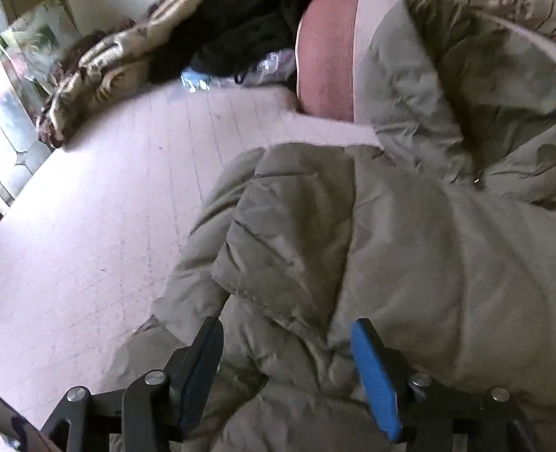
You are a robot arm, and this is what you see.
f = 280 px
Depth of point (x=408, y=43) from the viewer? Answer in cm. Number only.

21.8

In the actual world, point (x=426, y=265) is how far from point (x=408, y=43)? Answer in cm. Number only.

22.4

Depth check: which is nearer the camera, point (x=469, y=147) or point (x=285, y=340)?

point (x=285, y=340)

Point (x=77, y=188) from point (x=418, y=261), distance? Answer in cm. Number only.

47.8

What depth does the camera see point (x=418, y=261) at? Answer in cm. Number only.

14.9

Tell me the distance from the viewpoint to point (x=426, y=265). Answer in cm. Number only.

14.7

